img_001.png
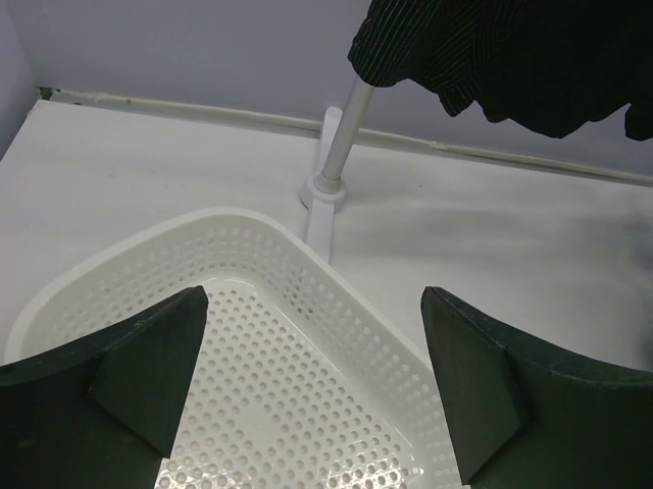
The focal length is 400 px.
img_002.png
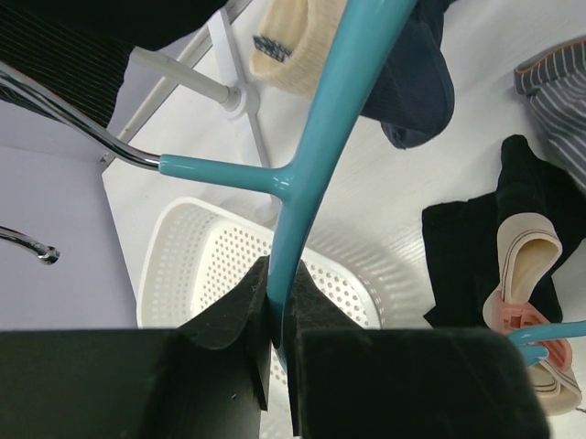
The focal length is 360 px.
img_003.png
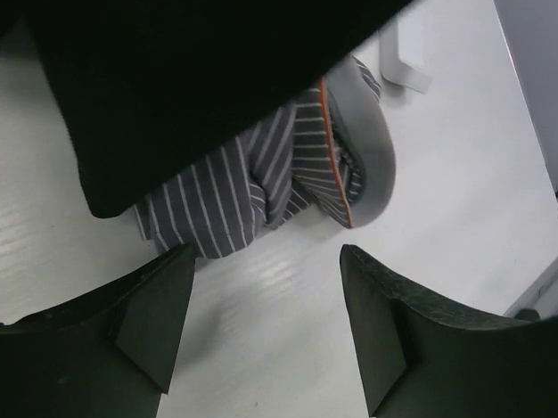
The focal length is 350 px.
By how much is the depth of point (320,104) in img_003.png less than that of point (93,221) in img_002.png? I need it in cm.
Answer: 55.5
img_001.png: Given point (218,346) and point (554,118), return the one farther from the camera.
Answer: point (218,346)
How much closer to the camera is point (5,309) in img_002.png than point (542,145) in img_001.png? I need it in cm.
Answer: 20.4
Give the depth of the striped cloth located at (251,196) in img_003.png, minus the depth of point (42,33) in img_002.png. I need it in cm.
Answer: -9.4
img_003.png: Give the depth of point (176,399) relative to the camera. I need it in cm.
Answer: 17.2
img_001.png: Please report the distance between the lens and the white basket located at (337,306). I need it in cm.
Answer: 37.2
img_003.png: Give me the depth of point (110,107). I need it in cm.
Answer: 10.9
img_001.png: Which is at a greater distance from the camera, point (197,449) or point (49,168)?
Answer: point (49,168)
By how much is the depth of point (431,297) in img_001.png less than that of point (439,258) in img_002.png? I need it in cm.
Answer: 22.6
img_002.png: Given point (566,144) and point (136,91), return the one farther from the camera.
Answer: point (136,91)
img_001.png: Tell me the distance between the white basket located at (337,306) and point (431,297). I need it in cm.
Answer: 23.9
